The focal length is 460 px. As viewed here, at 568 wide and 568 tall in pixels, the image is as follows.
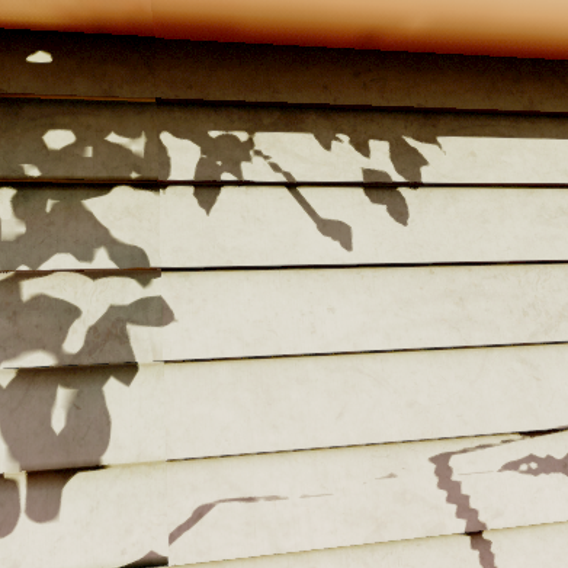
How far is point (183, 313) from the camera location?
123 cm

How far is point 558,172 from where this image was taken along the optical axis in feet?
5.09

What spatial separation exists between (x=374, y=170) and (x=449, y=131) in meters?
0.30

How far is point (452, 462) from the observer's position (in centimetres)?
126

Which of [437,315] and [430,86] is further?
[430,86]

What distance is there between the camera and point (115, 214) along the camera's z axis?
4.17ft

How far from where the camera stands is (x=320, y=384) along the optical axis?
1.25 m

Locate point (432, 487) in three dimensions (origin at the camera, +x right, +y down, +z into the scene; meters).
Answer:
(0.40, 0.56, 1.23)

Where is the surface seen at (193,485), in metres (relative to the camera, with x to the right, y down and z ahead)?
(-0.23, 0.51, 1.13)

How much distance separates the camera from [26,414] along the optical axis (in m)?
1.10

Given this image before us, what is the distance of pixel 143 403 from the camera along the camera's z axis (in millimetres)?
1156

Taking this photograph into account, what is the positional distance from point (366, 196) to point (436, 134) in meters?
0.32

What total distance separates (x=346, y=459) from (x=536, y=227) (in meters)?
0.93

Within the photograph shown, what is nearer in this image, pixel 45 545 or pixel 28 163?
pixel 45 545

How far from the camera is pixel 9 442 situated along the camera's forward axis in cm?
107

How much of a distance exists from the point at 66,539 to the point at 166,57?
1332mm

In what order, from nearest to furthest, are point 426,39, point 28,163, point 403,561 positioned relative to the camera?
point 403,561 → point 28,163 → point 426,39

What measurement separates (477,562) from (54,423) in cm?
116

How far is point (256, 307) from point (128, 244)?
1.25ft

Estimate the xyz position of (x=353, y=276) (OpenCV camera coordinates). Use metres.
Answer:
(0.20, -0.01, 1.35)

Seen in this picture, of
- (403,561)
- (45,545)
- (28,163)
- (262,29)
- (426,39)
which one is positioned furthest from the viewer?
(426,39)

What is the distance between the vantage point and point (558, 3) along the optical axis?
1.44m

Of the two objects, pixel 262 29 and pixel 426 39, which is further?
pixel 426 39
